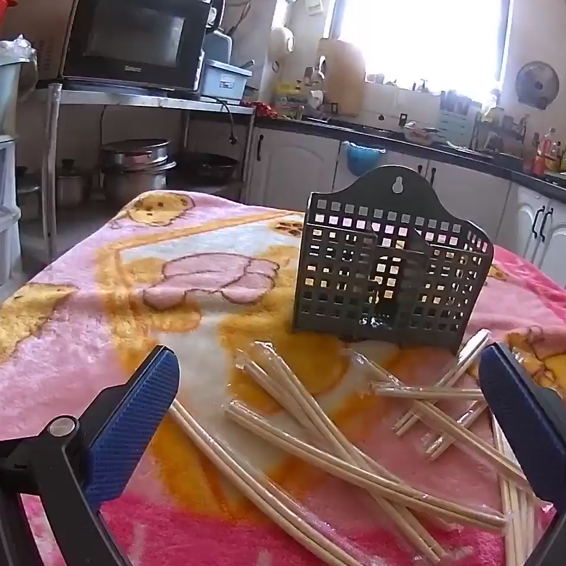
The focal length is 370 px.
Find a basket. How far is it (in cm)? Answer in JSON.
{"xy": [405, 287], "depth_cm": 33.3}
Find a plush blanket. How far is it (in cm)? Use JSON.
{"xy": [196, 274], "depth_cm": 42.0}
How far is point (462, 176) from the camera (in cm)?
159.2
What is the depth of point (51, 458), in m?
0.05
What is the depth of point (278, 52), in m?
1.89
